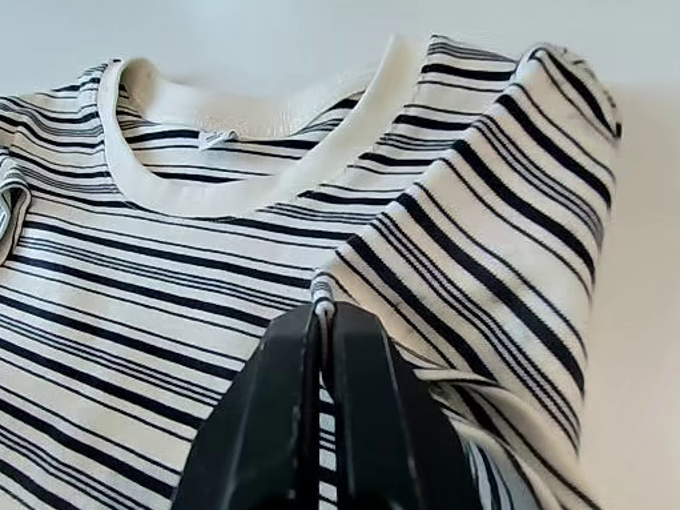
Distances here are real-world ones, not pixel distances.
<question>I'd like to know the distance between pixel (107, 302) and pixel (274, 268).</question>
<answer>~75mm</answer>
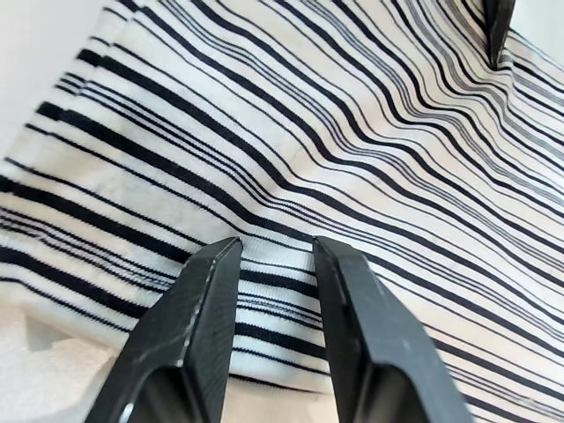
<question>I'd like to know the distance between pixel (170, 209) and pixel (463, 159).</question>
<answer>~140mm</answer>
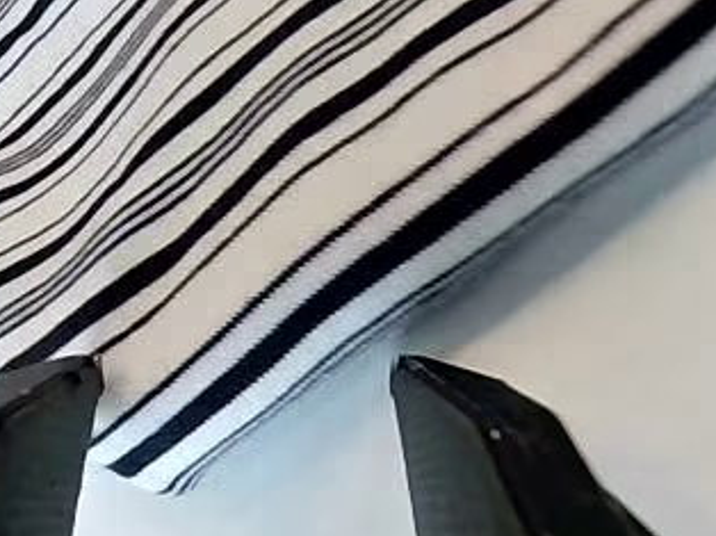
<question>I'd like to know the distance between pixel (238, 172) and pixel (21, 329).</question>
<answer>~50mm</answer>
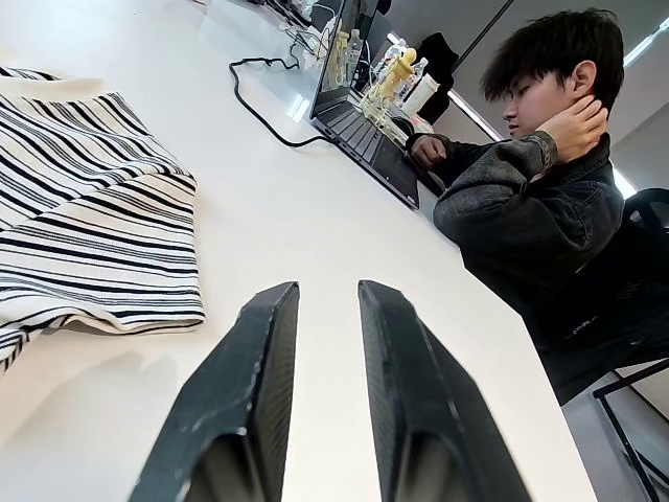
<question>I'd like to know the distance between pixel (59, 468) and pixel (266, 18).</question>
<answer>~1063mm</answer>
